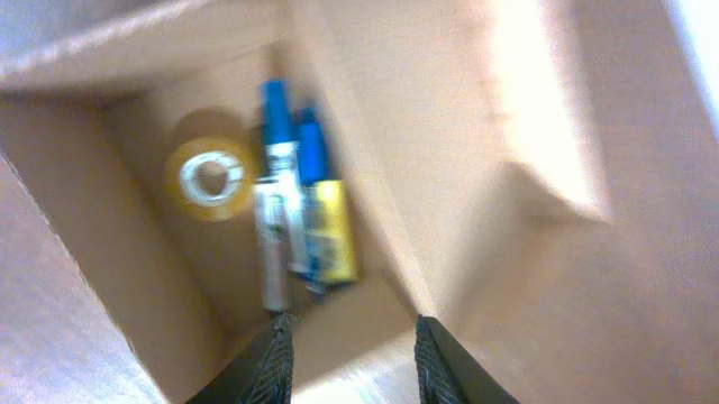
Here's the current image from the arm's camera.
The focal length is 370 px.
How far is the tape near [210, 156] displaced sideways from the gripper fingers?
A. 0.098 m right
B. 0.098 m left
B
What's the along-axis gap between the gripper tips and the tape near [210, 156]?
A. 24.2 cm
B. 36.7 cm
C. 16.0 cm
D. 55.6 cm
C
